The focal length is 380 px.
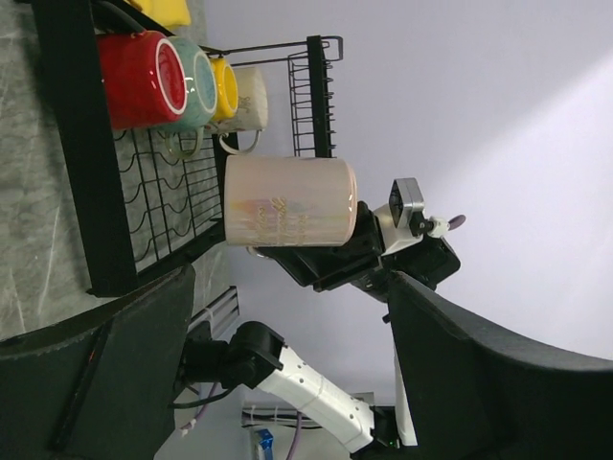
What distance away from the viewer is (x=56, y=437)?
0.231 feet

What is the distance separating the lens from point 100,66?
30.6cm

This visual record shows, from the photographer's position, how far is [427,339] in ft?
0.330

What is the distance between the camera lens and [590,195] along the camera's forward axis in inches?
30.77

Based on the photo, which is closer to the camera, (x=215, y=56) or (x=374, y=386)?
(x=215, y=56)

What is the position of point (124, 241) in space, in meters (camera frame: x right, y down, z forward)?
(-0.167, 0.009, 0.344)

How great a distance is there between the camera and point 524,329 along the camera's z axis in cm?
82.9

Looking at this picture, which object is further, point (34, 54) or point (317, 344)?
point (317, 344)

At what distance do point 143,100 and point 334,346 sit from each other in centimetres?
69.8

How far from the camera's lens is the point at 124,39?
1.073ft

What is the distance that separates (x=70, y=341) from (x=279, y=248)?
1.071 feet

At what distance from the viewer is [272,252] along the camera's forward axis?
40.5cm

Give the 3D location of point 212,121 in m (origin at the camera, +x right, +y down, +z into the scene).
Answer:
(-0.138, -0.165, 0.557)

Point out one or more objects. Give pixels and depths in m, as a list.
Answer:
- cream mug (251, 96): 0.593 m

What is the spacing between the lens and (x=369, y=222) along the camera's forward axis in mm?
405

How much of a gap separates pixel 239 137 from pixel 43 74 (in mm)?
411

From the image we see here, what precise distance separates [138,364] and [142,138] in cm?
43.1

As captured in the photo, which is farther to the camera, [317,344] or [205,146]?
[317,344]
